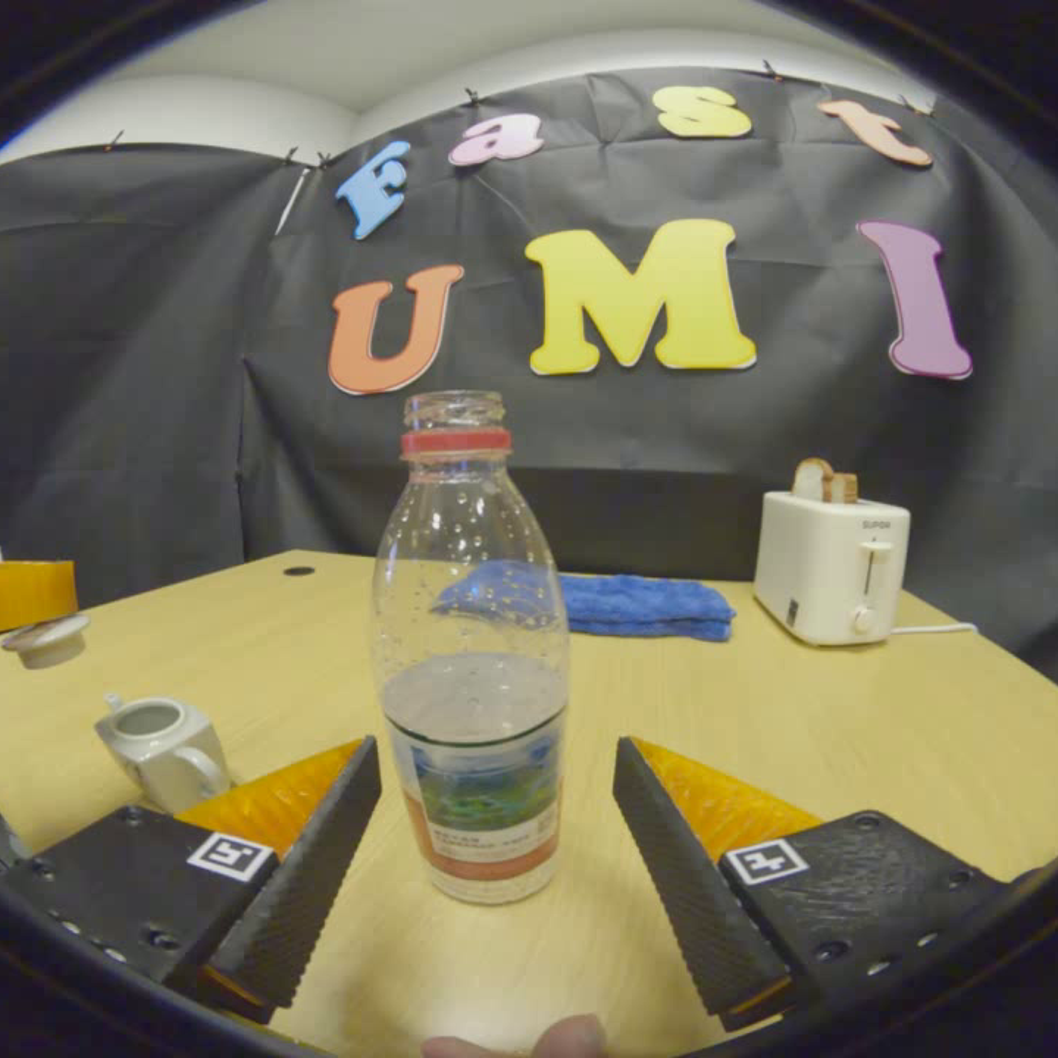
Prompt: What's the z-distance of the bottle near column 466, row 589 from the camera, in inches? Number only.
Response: 4.7

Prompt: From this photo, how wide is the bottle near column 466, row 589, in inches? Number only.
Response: 2.2

